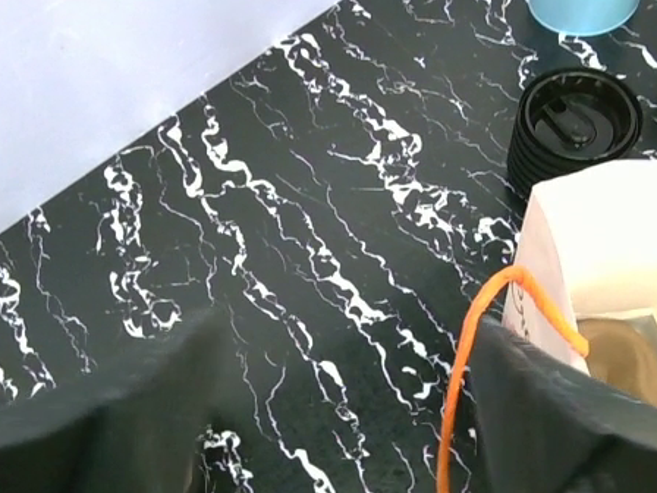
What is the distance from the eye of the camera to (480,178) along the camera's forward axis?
0.514 meters

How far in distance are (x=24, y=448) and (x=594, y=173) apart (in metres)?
0.201

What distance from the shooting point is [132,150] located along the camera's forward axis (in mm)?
622

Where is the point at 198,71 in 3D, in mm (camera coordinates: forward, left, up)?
(607, 136, 184)

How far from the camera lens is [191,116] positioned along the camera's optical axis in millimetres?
622

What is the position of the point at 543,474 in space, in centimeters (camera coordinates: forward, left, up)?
(9.4, -3.6, -3.8)

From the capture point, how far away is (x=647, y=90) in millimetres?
510

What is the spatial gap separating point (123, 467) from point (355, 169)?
476 mm

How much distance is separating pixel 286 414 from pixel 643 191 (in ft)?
1.114

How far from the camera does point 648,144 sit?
1.605ft

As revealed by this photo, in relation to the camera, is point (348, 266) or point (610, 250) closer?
point (610, 250)

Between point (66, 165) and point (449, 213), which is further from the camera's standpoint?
point (66, 165)

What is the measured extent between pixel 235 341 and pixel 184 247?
0.113 meters

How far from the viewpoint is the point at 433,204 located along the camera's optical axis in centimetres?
51.4

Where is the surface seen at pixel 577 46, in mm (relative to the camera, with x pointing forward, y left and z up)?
(546, -242, 195)

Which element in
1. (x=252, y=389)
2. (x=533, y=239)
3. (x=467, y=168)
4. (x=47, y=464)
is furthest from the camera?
(x=467, y=168)

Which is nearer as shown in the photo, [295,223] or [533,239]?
[533,239]

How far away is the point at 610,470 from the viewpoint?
7.1 centimetres

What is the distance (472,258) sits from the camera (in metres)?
0.486

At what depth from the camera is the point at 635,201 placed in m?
0.220

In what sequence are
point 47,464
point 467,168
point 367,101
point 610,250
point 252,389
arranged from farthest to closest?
point 367,101
point 467,168
point 252,389
point 610,250
point 47,464

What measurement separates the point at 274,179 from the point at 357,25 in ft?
0.657

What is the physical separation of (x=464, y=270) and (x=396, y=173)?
0.378 feet
